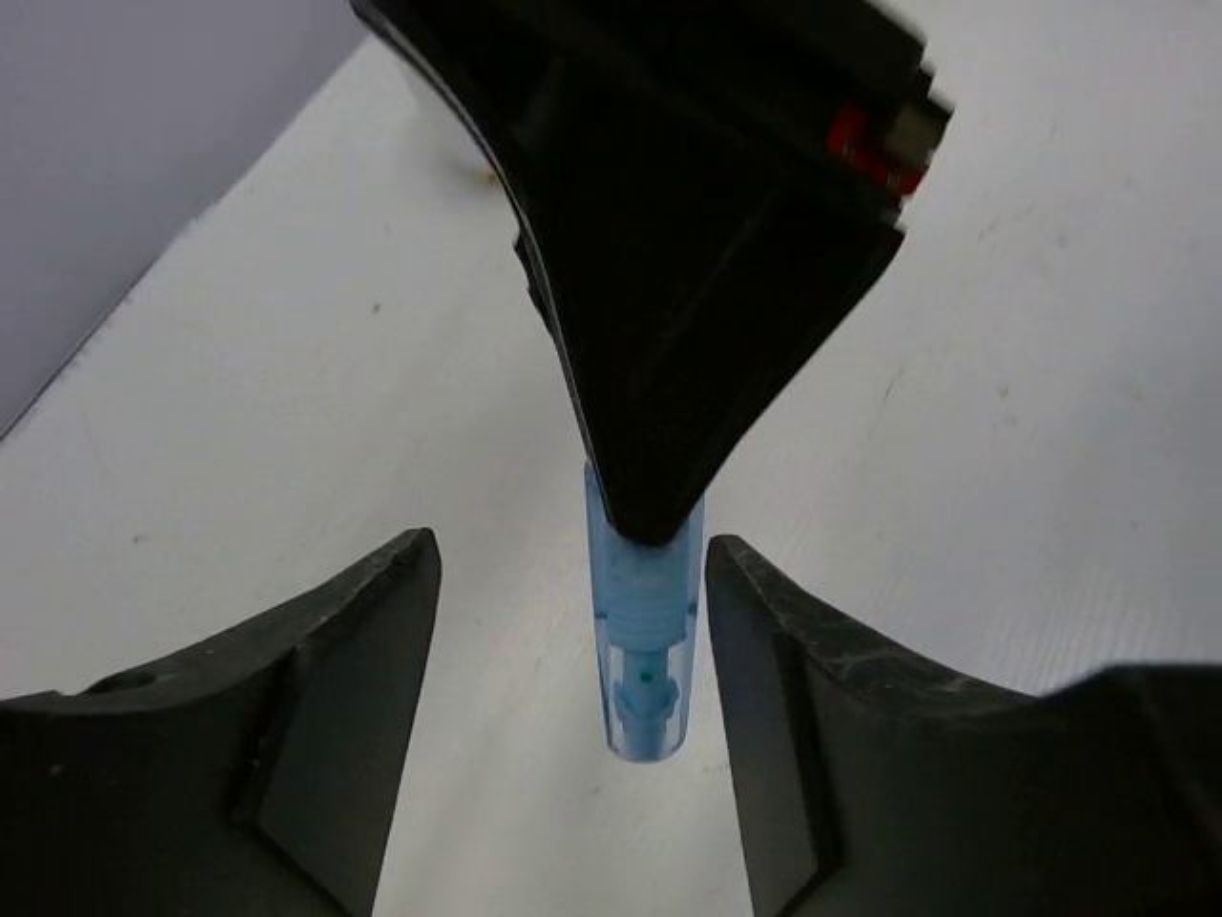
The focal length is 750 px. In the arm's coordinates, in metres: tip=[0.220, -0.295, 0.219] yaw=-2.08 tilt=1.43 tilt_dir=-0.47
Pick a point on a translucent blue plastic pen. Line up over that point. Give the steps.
Translucent blue plastic pen: at (646, 587)
Spot straight below the gripper: (605, 602)
Offset right in the picture ≈ 0.010 m
Offset up in the picture ≈ 0.002 m
Picture right, in the arm's axes = (cos(yaw), sin(yaw)) = (cos(-2.08), sin(-2.08)) = (-0.487, -0.873)
Picture up, in the arm's axes = (-sin(yaw), cos(yaw)) = (0.873, -0.487)
Move = offset right × picture right + offset up × picture up = 0.010 × (-0.487, -0.873) + 0.002 × (0.873, -0.487) = (-0.003, -0.010) m
New position = tip + move = (0.220, -0.295) + (-0.003, -0.010) = (0.217, -0.305) m
Distance to move = √((-0.003)² + (-0.010)²) = 0.010 m
Lined up before moving (within 0.02 m)? 0.010 < 0.02, so yes
